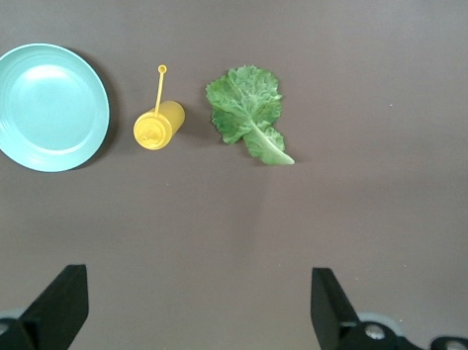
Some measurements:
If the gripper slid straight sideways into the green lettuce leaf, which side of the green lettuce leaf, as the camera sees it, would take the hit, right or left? left
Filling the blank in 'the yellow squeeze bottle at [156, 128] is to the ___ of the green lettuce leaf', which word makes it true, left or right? left
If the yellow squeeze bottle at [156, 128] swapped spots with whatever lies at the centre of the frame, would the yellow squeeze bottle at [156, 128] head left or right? right
